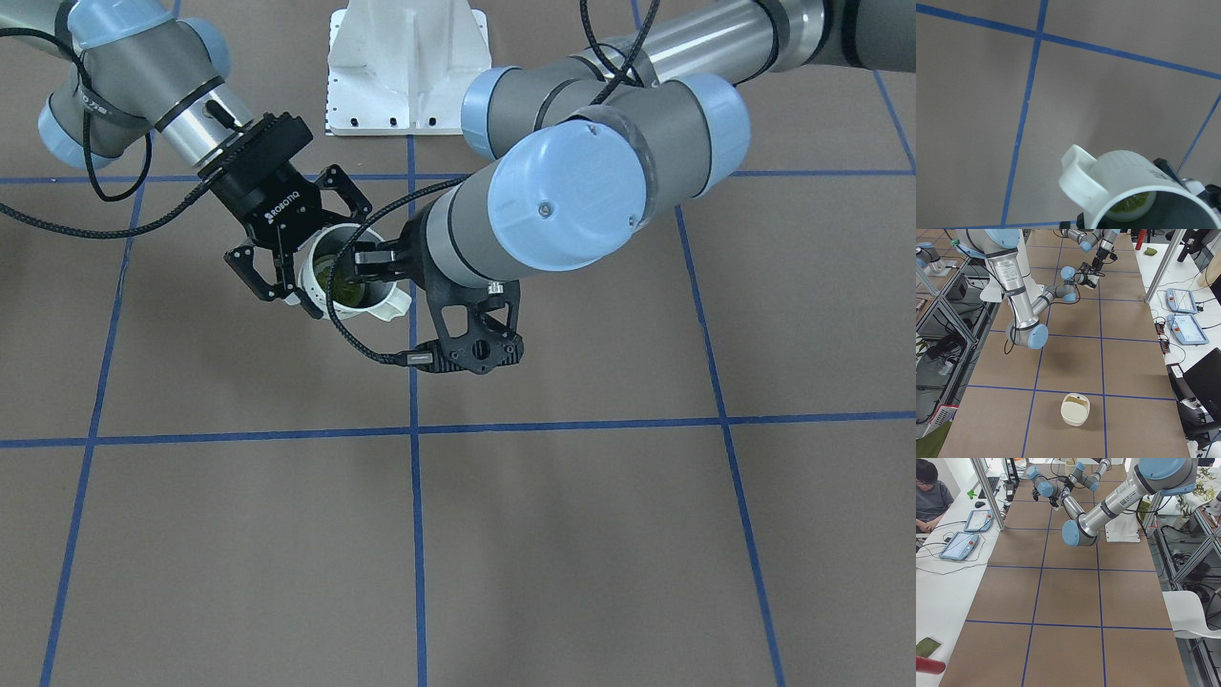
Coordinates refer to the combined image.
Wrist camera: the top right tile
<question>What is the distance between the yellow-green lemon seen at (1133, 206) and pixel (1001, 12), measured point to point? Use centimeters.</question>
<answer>Around 27.6 centimeters.</answer>
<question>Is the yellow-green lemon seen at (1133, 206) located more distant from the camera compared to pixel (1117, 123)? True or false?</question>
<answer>false</answer>
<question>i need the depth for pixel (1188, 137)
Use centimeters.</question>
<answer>It's 49.4 centimeters away.</answer>
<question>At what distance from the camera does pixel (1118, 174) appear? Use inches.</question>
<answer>6.8 inches.</answer>
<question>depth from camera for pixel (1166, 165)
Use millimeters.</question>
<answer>281 millimeters or so.</answer>
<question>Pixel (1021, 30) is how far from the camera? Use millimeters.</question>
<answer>It's 303 millimeters away.</answer>
